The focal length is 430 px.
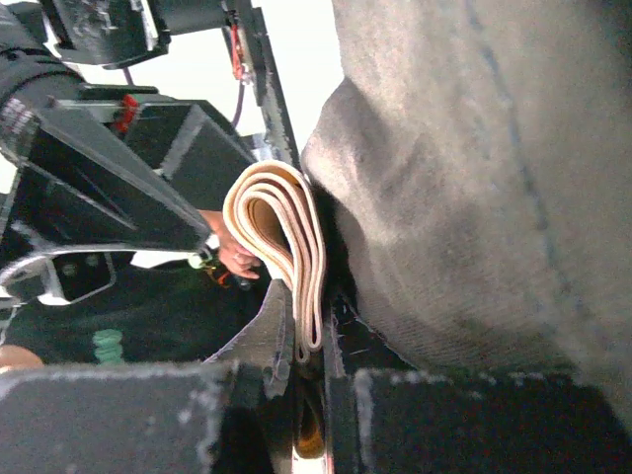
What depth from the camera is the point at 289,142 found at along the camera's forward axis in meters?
0.298

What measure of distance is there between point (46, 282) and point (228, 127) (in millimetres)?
152

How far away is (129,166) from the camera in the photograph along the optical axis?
17.1cm

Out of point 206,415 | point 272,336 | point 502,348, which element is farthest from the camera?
point 272,336

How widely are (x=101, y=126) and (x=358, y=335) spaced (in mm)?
149

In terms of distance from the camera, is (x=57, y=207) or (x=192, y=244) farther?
(x=57, y=207)

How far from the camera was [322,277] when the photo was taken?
119mm

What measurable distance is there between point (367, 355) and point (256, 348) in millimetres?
22

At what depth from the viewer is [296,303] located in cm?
11.3

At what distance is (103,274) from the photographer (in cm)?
29.6

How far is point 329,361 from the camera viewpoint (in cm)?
8.0

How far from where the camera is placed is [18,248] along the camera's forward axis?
195 mm

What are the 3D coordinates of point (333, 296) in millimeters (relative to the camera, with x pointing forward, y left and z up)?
(121, -5, -17)

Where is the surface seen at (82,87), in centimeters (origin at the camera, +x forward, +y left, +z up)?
(19.8, 11.0, 7.0)

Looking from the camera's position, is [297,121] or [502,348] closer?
[502,348]

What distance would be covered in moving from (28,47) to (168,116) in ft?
0.264

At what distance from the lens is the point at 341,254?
0.128m

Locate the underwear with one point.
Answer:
(504, 197)
